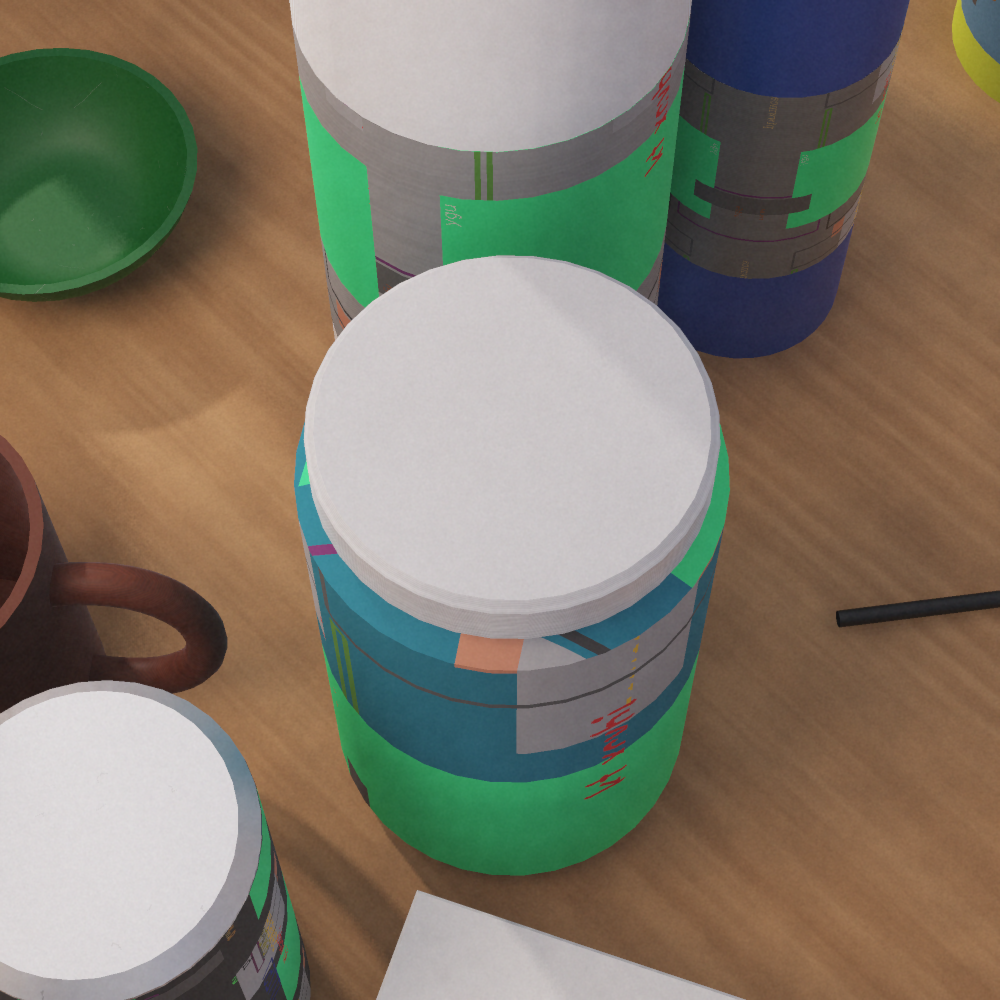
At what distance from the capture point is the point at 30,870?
390 millimetres

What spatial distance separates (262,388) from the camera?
1.919 feet

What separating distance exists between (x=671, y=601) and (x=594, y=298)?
0.064 metres

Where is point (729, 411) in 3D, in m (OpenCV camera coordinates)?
(0.065, -0.025, 0.581)

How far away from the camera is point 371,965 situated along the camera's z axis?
19.89 inches

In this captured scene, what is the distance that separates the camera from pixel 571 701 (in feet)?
1.369

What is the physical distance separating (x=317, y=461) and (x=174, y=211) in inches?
8.03

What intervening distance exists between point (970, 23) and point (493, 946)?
33.2 cm

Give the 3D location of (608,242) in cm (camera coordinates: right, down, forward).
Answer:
(2.5, -5.9, 47.5)

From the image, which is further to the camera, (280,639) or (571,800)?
(280,639)

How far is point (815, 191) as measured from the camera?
20.62 inches

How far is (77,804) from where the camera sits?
1.302 ft

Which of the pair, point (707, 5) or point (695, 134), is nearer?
point (707, 5)

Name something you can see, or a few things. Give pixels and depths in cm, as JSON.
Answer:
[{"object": "jar", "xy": [511, 555], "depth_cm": 38.9}]

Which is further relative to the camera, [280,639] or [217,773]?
[280,639]

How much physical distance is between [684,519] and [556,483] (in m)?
0.026

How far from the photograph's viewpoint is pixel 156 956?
0.383 metres

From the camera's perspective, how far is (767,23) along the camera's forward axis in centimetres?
46.8
